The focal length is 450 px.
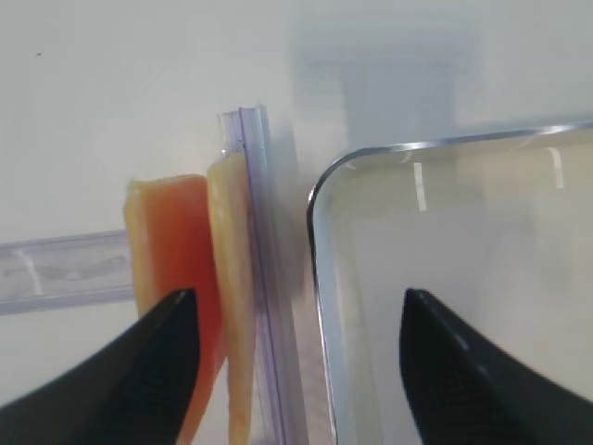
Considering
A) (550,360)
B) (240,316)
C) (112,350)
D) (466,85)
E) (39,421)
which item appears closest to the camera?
(39,421)

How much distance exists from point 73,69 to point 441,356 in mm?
199

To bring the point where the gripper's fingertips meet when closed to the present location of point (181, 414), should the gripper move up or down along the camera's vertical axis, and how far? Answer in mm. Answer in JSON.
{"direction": "down", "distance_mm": 21}

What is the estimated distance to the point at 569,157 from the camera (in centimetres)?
21.4

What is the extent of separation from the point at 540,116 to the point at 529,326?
10.3 cm

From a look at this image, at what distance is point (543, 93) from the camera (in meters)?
0.207

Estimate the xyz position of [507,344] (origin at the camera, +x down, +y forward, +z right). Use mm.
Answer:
(71, 230, 105)

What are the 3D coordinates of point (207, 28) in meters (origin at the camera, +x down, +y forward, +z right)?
(-0.078, 0.205, -0.041)

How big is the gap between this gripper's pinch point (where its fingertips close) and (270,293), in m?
0.105

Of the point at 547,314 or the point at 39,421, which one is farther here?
the point at 547,314

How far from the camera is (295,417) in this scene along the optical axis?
0.238 meters

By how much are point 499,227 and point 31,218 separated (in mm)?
227

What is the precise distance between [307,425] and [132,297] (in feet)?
0.366

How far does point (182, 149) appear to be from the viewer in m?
0.214

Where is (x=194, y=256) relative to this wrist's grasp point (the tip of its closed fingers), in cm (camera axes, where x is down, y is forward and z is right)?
(-1.0, 3.3, -3.6)

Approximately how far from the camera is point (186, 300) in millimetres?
108

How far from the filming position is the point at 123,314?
0.230 metres

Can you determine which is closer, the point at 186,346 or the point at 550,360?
the point at 186,346

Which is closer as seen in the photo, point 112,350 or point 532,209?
point 112,350

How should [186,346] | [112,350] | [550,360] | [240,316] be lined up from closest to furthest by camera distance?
[112,350]
[186,346]
[240,316]
[550,360]

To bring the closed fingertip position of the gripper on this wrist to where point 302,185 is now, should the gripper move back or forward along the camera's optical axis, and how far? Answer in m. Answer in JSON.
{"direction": "forward", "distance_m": 0.096}

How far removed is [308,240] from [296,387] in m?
0.078

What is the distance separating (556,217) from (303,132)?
0.128 metres

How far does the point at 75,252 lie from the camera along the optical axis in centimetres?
22.4

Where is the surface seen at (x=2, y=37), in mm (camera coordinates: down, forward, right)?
(-75, 208, -135)

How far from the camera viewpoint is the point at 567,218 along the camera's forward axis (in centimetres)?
21.9

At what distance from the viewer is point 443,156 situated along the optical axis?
0.213m
